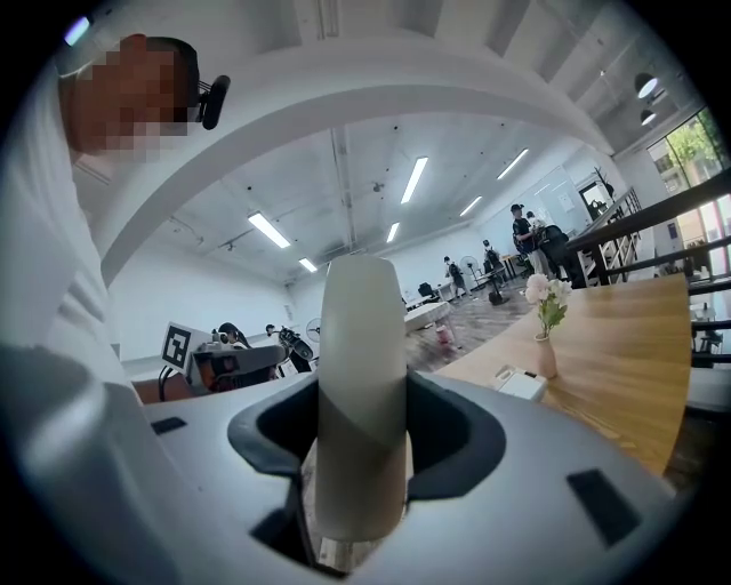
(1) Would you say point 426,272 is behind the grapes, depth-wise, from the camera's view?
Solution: Not in this picture.
(2) Estimate the distance from the camera to point 505,365. A rough figure will do.
Solution: ~0.5 metres.
(3) Do you have the handset in sight?
Solution: Yes.
(4) Which is nearer to us in this shot, point 479,328 or point 278,226?
Solution: Point 479,328.
